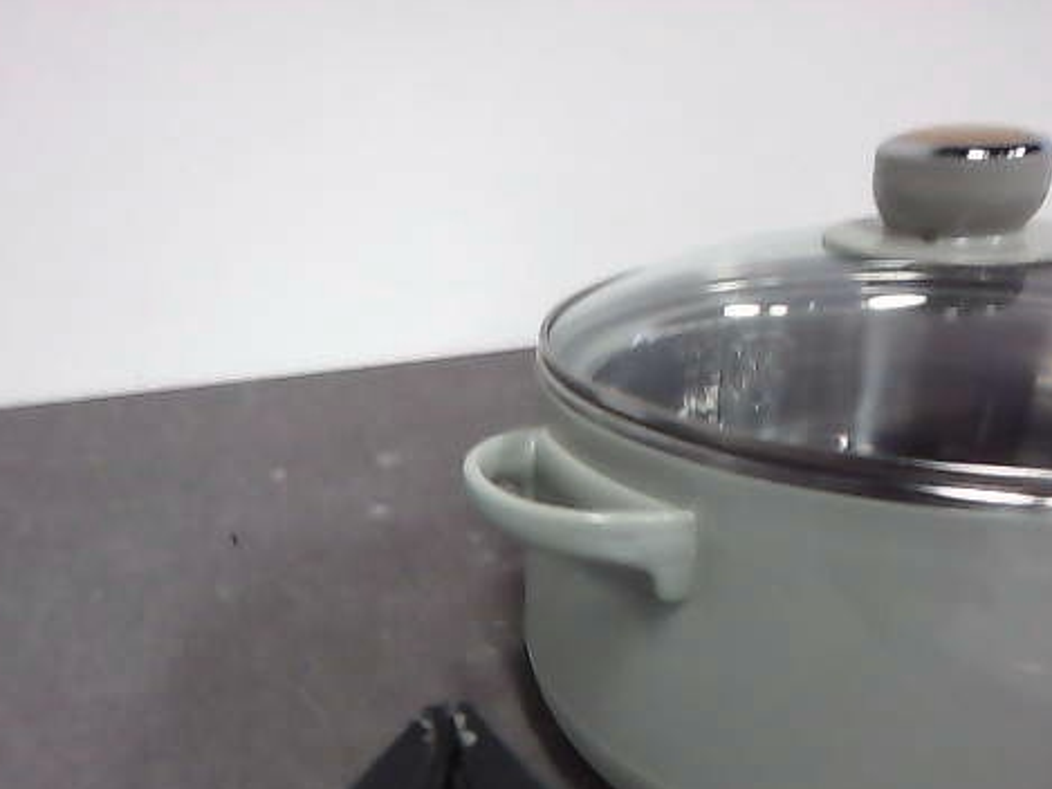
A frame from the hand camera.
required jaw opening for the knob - 3.0 centimetres
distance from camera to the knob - 27.1 centimetres
